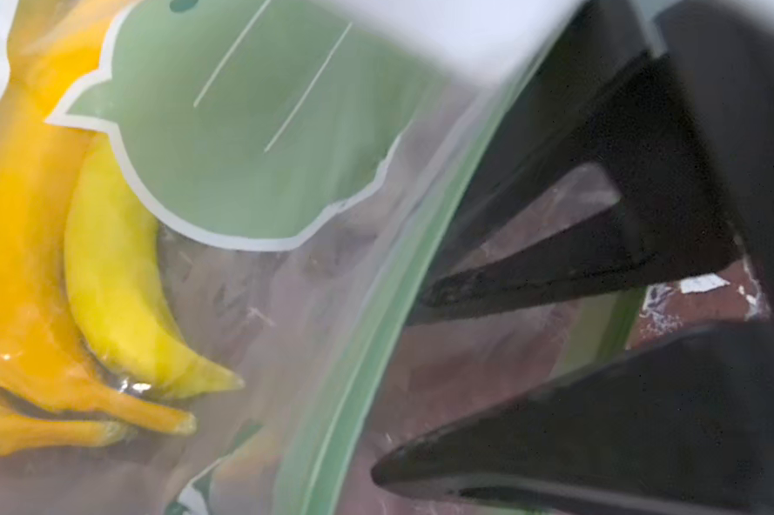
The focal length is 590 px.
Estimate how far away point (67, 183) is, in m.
0.177
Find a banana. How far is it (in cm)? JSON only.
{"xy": [122, 312], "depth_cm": 17.3}
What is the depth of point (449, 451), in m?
0.107
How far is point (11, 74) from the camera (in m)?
0.177
